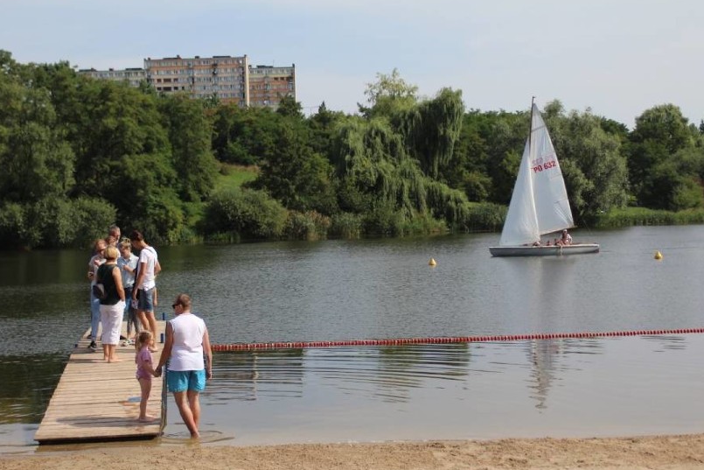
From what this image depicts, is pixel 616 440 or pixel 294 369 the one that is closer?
pixel 616 440

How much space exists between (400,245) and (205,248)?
42.8 feet

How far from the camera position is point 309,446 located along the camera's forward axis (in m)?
11.1

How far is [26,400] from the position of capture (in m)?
14.8

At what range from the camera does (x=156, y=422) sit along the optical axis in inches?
469

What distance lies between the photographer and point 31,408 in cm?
1421

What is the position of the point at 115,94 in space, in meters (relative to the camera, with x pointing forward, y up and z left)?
(68.10, 10.10, 17.10)

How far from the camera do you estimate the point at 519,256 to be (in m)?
46.9

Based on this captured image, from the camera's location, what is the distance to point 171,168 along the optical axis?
72.0m

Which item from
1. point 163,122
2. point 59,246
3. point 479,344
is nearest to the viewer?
point 479,344

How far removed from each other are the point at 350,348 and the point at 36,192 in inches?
1949

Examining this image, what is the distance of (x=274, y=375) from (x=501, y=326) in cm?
865

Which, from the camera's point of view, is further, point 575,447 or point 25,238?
point 25,238

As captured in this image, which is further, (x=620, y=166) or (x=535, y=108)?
(x=620, y=166)

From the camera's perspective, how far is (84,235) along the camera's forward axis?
2537 inches

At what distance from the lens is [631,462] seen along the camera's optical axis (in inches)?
393

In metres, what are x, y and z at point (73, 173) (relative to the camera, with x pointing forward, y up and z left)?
(66.13, 4.29, 19.56)

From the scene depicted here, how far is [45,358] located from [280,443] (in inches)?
354

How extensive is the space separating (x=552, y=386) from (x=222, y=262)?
110 feet

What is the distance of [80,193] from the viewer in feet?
228

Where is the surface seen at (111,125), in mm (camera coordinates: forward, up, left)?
(67213, 7788, 17134)

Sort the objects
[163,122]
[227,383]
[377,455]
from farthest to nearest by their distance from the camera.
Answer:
[163,122] > [227,383] > [377,455]

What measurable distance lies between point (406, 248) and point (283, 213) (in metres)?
17.3
